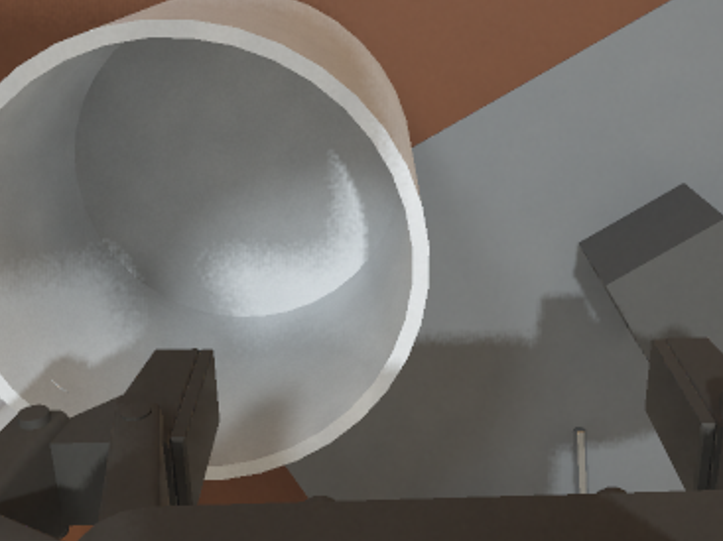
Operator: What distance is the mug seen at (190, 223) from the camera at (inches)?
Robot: It's about 9.8 in away.
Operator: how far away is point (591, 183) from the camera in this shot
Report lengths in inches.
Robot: About 9.8 in.
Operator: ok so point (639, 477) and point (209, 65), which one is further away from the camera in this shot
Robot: Point (639, 477) is further away.
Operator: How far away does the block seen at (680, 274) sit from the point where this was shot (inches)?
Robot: 8.8 in, roughly.
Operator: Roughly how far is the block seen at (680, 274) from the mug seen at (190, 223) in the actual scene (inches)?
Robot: About 4.8 in apart.
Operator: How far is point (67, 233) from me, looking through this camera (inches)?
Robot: Point (67, 233) sits about 9.2 in away.
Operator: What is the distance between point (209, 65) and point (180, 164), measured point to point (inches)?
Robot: Approximately 1.0 in.
